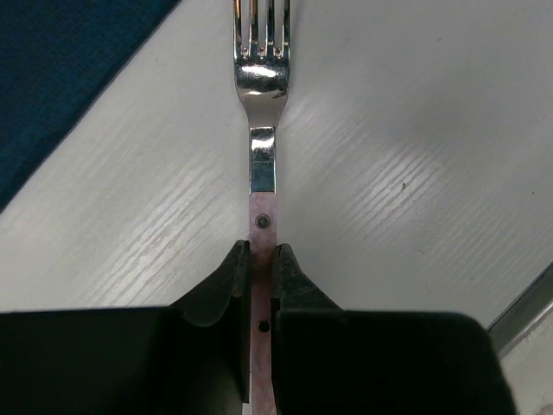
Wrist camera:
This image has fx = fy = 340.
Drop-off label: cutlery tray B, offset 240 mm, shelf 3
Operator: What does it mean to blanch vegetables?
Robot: Boil briefly, then cool in ice water
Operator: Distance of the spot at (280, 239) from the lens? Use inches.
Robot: 6.1 inches.
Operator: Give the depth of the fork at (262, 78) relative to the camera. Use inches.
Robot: 5.6 inches.
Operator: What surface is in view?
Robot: A white, wood-grained surface
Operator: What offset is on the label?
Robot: 240 mm
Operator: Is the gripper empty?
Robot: No, a fork handle is between its jaws.
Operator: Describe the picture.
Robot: A dark gripper has its jaws around the pink handle of a metal fork above a white surface, with dark blue fabric in the top-left corner and a shiny metal object at the right edge.
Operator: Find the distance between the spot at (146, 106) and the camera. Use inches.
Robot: 5.9 inches.
